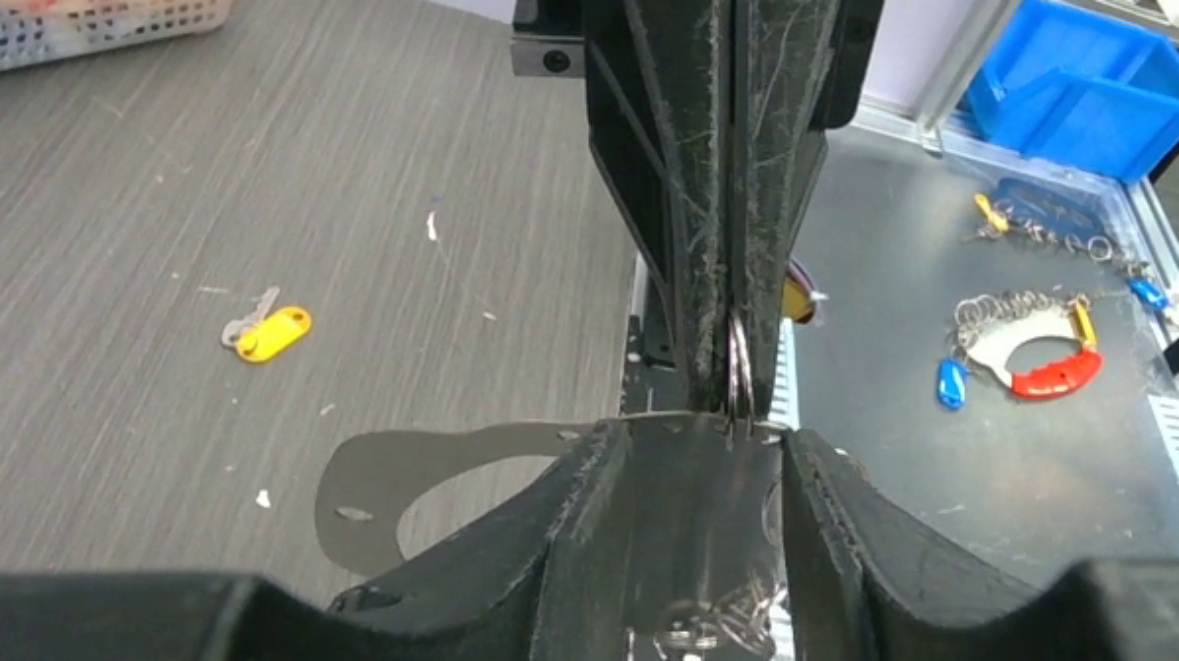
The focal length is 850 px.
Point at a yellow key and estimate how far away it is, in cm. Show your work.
Position in the image: (266, 339)
Opposite edges: (240, 357), (305, 312)
Span in the image = sqrt((305 - 240)^2 + (357 - 312)^2) = 79 px
Real span ≈ 4.6 cm
Distance from the camera = focal length * real span / span in the image = 850 * 4.6 / 79 = 49.5 cm
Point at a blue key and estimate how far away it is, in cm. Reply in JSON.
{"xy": [951, 372], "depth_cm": 68.1}
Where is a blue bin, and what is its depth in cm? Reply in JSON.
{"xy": [1089, 99], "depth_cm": 88.1}
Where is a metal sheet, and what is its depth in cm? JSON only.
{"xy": [1038, 480], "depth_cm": 64.6}
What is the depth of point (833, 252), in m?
0.738
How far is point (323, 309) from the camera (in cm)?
54.9
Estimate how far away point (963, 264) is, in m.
0.785
